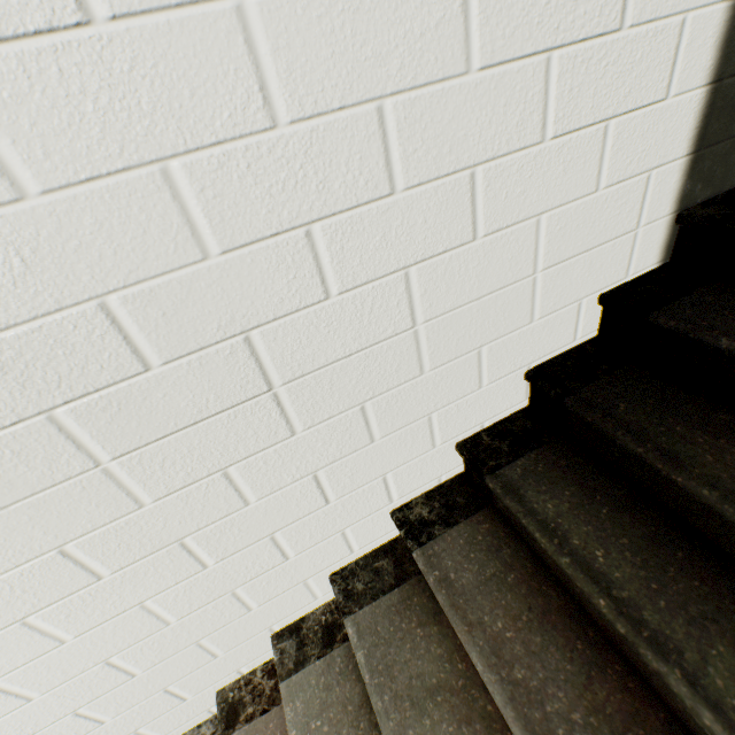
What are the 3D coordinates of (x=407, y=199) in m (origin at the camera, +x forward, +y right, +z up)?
(0.80, 0.09, 0.36)

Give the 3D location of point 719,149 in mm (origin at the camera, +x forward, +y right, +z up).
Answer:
(1122, 1075, 664)

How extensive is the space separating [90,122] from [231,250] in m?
0.26

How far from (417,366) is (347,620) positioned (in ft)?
3.01

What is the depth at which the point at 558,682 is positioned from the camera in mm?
898

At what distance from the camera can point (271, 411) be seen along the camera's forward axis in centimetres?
92

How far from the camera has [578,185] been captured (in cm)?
97

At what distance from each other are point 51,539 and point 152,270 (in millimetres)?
689

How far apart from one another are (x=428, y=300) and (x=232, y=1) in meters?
0.66

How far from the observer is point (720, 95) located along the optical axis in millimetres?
1017

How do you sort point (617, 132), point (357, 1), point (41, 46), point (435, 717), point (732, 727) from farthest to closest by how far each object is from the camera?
point (435, 717)
point (617, 132)
point (732, 727)
point (357, 1)
point (41, 46)

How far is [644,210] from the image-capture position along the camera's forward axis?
44.1 inches

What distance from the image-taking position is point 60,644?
1.02 metres

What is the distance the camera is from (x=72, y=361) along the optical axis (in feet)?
2.25

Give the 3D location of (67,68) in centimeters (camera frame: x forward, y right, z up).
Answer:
(51, -41, 41)

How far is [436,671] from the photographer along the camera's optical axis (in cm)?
110

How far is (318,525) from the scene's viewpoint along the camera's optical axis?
1.22 m

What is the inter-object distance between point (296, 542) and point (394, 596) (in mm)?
400

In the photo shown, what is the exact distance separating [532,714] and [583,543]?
0.41 meters

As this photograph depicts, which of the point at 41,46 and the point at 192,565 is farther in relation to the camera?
the point at 192,565

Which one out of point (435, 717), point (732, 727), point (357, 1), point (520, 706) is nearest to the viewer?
point (357, 1)

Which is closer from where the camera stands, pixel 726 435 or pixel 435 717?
pixel 726 435

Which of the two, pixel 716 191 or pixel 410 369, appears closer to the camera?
pixel 410 369
